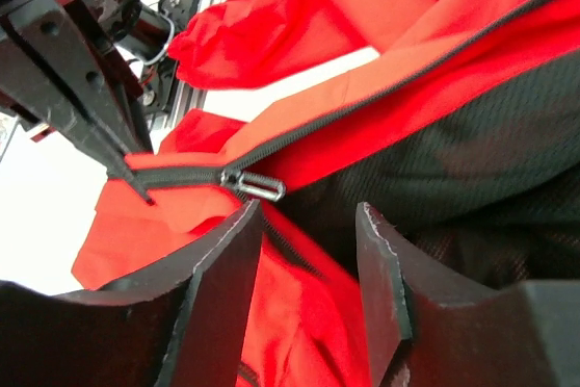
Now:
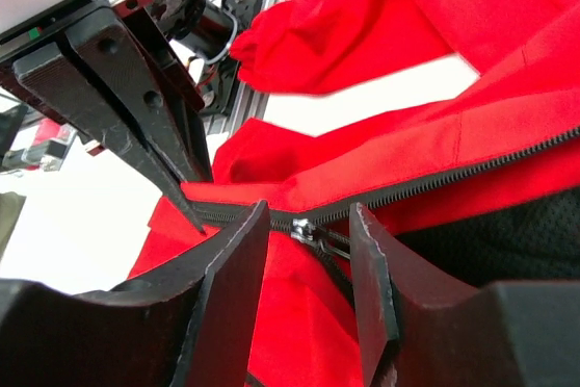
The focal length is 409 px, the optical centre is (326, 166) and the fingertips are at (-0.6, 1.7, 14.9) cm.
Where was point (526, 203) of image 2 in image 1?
[406, 139]
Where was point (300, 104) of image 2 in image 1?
[236, 96]
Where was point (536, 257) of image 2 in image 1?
[418, 178]
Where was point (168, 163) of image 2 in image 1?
[113, 137]
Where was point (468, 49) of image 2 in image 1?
[376, 39]
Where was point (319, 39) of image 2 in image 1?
[250, 37]
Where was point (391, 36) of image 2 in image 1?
[313, 33]
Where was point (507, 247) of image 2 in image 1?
[398, 174]
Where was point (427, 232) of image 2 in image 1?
[339, 172]
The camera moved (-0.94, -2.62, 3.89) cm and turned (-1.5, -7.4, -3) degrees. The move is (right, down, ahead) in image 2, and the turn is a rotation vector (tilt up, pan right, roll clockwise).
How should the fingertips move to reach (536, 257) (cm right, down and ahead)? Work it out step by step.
Same point in image 1: (418, 178)
Lens distortion: small
Corrected for the turn = (418, 178) rotated by (1.5, 7.4, 3) degrees = (475, 174)
Parallax in y = 174 - 257 = -83 px
Pixels from centre = 174 - 166 = 8 px
Depth = (focal length · move down - pixels from centre · move ahead) / parallax = (409 · (-2.62) - 8 · 3.89) / (-83) = (-1071.58 - 31.12) / (-83) = -1102.7 / (-83) = 13.3 cm
Right of the camera = (x - centre x) · depth / focal length = (536 - 326) · 13.3 / 409 = 6.8 cm
Down from the camera = (y - centre y) · depth / focal length = (257 - 166) · 13.3 / 409 = 3.0 cm
Offset = (right, down, depth) - fingertips = (6.8, 3.0, 13.3) - (-0.6, 1.7, 14.9) = (7.4, 1.3, -1.6) cm
Would closing now pinch that exact spot? no
